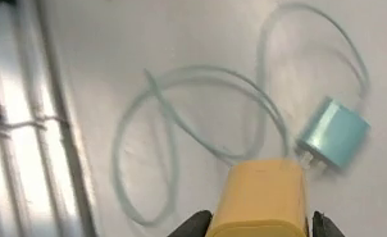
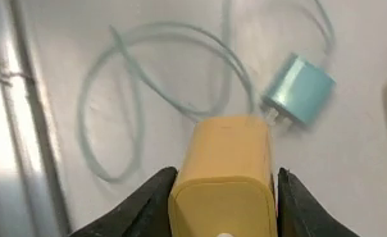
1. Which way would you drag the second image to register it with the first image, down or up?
down
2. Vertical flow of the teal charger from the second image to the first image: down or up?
down
